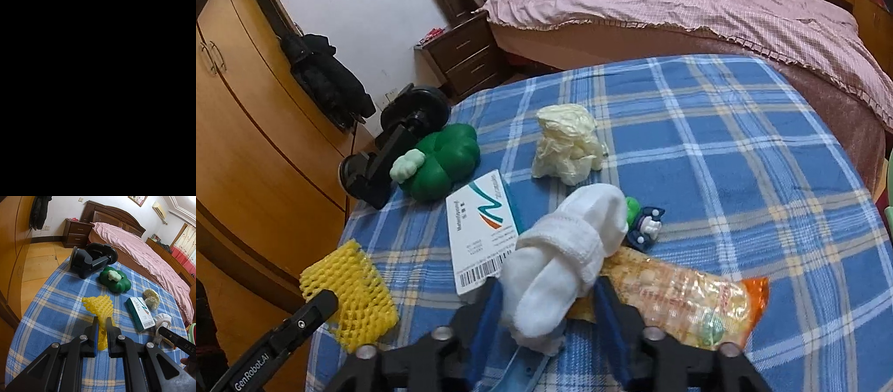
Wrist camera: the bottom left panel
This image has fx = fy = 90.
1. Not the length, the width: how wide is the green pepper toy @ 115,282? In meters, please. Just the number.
0.090
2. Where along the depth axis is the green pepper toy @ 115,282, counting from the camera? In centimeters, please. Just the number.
23.0
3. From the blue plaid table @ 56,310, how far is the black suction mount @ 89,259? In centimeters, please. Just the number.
14.2
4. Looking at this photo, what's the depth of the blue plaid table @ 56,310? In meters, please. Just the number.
0.153
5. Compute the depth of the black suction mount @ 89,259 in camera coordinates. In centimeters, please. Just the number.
21.5
